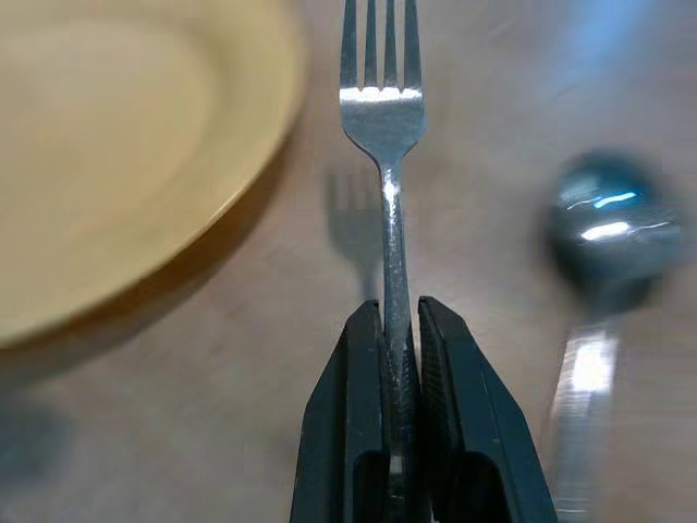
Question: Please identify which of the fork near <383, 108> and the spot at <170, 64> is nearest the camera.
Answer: the fork near <383, 108>

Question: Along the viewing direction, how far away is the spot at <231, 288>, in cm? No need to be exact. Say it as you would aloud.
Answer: thirteen centimetres

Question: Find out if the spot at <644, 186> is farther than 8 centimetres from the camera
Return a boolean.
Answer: true

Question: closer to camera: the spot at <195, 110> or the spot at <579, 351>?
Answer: the spot at <579, 351>

